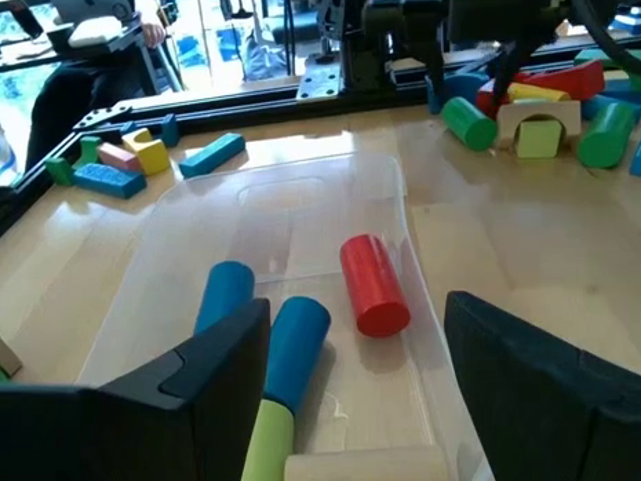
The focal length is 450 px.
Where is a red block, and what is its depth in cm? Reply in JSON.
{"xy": [578, 80], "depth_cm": 40.6}
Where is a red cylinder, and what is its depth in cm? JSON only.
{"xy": [382, 313], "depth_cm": 23.6}
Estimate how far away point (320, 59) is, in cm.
61.5
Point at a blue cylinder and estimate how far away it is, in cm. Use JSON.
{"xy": [302, 323], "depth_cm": 23.1}
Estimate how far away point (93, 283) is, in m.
0.342
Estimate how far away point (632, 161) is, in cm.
33.9
